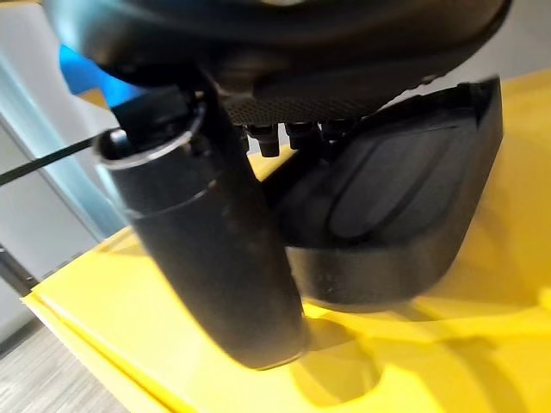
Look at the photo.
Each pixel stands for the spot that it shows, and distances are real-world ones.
Please compute the straight-line distance between the spot at pixel (287, 101) and the spot at pixel (363, 288). Answer in a sentence.
It comes to 3.4 inches.

Please compute the straight-line distance between the spot at pixel (483, 125) and the spot at pixel (493, 335). Answer in a sentence.
It comes to 4.5 inches.

Please compute the straight-line distance between the spot at pixel (404, 213) and the spot at pixel (508, 385). Answer in a sentence.
It comes to 3.4 inches.

Which one is more in the foreground, the spot at pixel (287, 101) or the spot at pixel (483, 125)? Tell me briefly.
the spot at pixel (287, 101)

What distance is the spot at pixel (493, 335) from the camera at? Answer in a sentence.
I'd say 5.0 inches.

Which is nearer in depth, the spot at pixel (357, 111) or the spot at pixel (508, 385)? Answer in a sentence.
The nearer one is the spot at pixel (357, 111).

Report the depth value at the spot at pixel (363, 288). Tell me briefly.
Roughly 4.6 inches.

How far away does the spot at pixel (404, 213) sit from the point where this was shot? Answer in a sentence.
The depth is 5.7 inches.

